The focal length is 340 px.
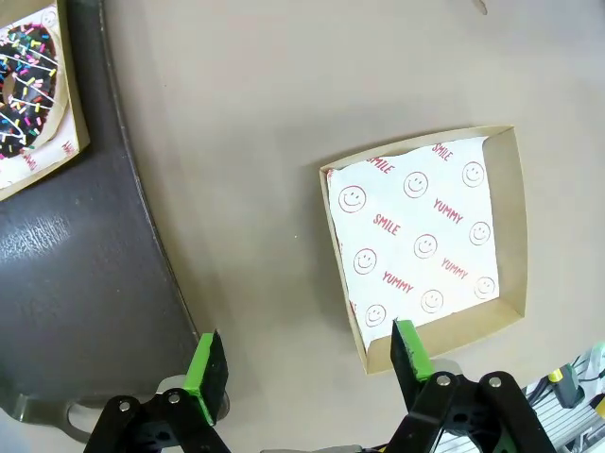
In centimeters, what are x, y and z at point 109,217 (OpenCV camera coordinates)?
(-13.3, -1.0, 21.0)

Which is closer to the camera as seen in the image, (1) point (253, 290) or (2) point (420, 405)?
(2) point (420, 405)

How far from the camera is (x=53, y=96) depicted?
0.16 metres

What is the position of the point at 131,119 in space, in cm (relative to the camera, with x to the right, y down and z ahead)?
(-11.3, -7.5, 19.9)

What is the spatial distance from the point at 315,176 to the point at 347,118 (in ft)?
0.14

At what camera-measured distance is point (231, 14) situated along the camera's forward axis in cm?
18.6

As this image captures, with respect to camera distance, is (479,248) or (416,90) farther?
(479,248)

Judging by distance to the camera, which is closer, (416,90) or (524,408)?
(524,408)

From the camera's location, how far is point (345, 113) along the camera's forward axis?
0.21 meters

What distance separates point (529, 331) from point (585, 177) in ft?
0.49

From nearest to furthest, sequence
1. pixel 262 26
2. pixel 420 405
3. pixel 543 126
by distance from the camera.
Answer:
pixel 420 405 < pixel 262 26 < pixel 543 126

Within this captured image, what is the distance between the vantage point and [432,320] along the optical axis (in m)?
0.24

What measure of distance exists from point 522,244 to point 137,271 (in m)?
0.28

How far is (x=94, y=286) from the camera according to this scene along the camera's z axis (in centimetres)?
22.1

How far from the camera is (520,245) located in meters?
0.22

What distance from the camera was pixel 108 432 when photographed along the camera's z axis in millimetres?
68

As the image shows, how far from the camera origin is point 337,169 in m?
0.21

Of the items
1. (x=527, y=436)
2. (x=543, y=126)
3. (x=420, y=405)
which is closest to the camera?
(x=527, y=436)

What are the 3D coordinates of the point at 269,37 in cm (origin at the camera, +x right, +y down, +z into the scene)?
(-2.0, -12.3, 19.2)

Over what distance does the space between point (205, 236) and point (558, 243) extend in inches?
11.20

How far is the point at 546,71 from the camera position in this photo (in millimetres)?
201

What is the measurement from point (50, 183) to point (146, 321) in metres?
0.13

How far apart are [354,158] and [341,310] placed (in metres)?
0.11
